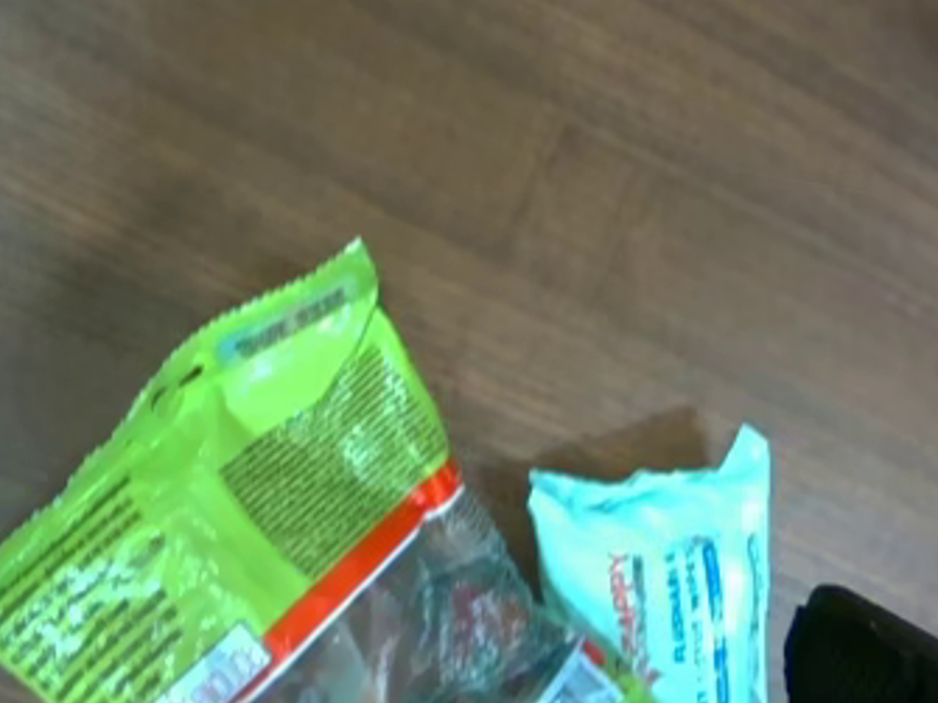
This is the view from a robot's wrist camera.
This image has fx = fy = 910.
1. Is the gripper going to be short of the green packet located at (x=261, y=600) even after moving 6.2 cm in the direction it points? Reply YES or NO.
YES.
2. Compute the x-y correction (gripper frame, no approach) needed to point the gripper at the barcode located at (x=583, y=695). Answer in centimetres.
Right: 6.9 cm, then down: 13.7 cm.
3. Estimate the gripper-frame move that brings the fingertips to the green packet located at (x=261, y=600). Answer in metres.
Left: 0.019 m, then down: 0.091 m, then forward: 0.102 m.
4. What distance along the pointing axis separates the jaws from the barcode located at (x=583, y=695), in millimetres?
113 mm.
